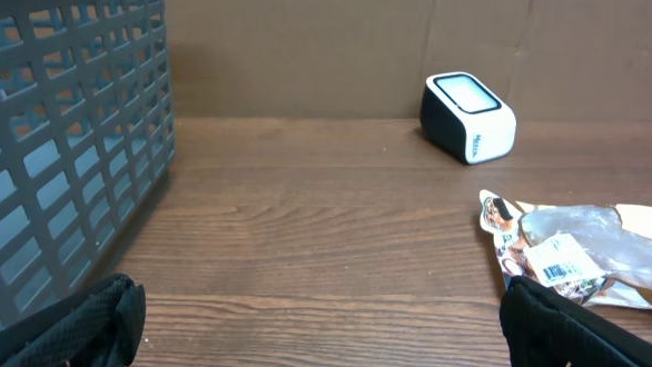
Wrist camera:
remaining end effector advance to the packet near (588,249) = 16.3 cm
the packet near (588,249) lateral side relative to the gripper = right
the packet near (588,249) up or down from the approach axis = down
